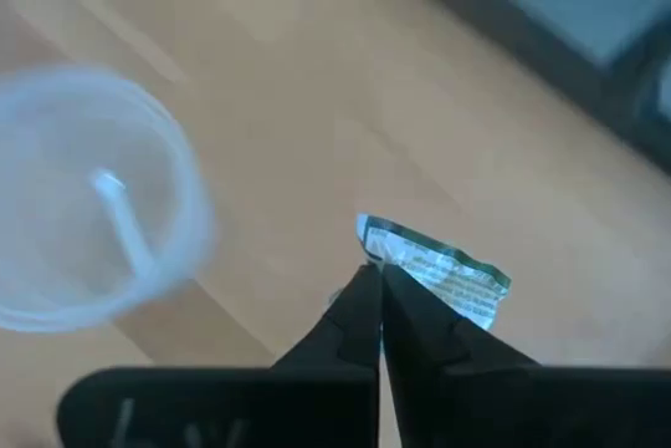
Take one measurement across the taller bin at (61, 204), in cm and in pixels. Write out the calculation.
Real span ≈ 17.0 cm
Edge pixels: (75, 67), (75, 329)
Span in the image = 329 - 67 = 262 px
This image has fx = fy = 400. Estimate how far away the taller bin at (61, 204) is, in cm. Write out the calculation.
Depth = focal length · real span / span in the image = 400 · 17.0 / 262 = 26.0 cm
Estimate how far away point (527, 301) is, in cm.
23.9
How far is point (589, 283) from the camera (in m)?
0.242
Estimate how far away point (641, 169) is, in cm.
25.5
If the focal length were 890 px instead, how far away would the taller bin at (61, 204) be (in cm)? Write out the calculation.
Depth = focal length · real span / span in the image = 890 · 17.0 / 262 = 57.7 cm
